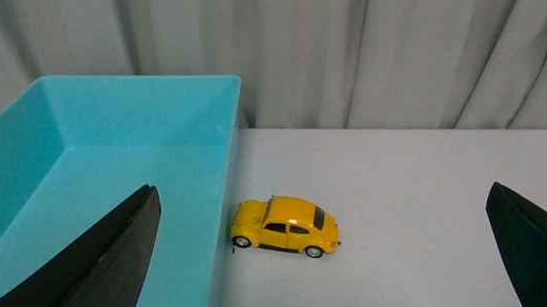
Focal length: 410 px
> Ignoring left-right and up-down, how far ahead of the fingers along the gripper's axis is the toy near (284, 223), in inches?
7.6
> Operator here: in the gripper camera, should I jog up or down to aim at the toy near (284, 223)?
down
> From the jaws, how far left or right is the toy near (284, 223), in inches?
left 0.2
